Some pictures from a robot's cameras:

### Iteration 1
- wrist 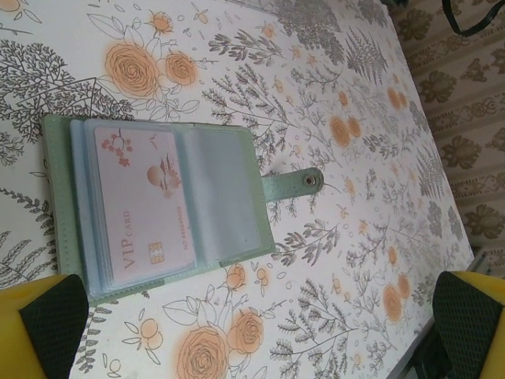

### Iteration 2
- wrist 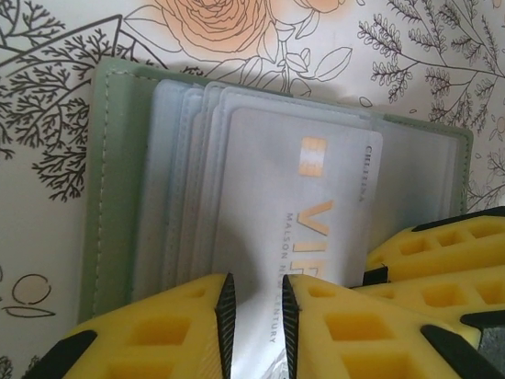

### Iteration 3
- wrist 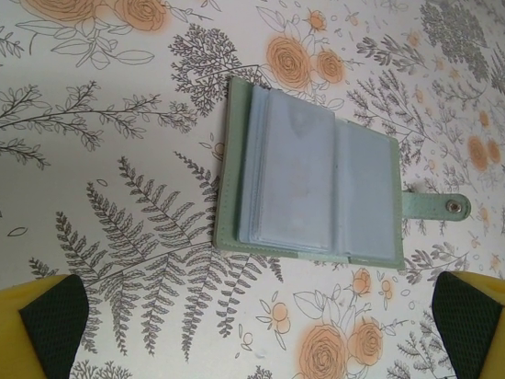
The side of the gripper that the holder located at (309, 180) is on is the right.
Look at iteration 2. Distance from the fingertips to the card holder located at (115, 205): 0.043m.
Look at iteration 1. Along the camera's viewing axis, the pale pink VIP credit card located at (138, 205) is 0.209m out.
